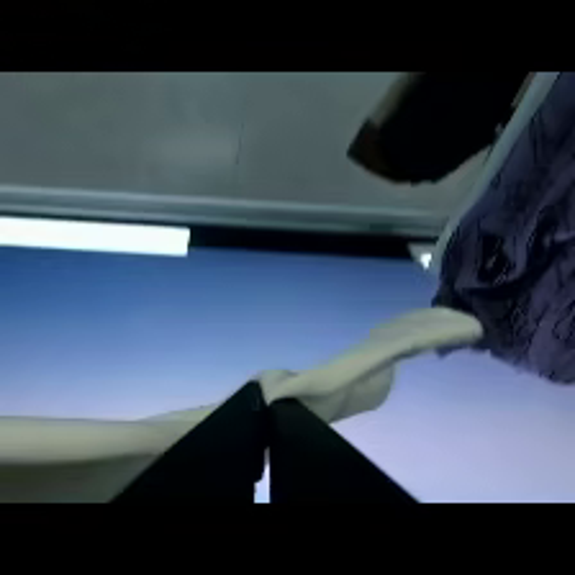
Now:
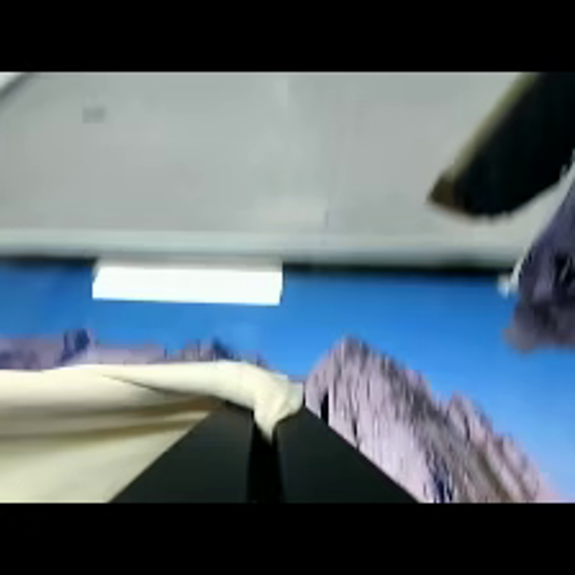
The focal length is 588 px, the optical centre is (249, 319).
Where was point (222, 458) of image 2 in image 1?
on the gripper
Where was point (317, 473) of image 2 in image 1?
on the gripper
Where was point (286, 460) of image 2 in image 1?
on the gripper
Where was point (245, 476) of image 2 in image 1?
on the gripper
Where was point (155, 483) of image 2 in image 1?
on the gripper
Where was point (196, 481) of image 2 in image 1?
on the gripper
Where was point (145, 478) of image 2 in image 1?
on the gripper
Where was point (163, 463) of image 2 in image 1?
on the gripper
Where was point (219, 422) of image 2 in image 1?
on the gripper
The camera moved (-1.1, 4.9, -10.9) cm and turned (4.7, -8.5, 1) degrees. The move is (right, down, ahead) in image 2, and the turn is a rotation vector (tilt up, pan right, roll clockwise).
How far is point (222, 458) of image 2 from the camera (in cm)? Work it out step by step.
In image 1: it moves with the camera, so can't triangulate
Depth by eye: about 11.6 cm
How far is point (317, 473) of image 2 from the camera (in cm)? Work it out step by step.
In image 1: it moves with the camera, so can't triangulate
Depth by eye: about 10.3 cm
